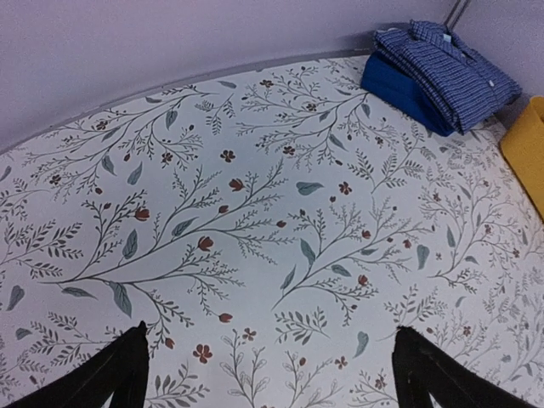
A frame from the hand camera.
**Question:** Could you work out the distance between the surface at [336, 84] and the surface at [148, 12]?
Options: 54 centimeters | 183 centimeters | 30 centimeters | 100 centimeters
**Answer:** 30 centimeters

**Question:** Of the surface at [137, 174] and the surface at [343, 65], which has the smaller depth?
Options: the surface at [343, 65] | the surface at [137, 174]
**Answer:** the surface at [137, 174]

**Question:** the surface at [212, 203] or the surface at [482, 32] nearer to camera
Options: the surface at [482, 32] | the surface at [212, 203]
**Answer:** the surface at [212, 203]

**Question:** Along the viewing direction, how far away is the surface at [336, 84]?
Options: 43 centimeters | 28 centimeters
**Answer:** 43 centimeters

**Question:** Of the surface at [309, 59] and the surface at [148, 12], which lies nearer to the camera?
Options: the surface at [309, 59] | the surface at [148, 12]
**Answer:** the surface at [148, 12]

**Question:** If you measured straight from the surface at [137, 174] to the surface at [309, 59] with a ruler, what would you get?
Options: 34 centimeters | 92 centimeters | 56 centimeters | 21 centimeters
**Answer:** 34 centimeters

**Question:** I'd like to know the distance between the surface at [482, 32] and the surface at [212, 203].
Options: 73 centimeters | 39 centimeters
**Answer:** 73 centimeters

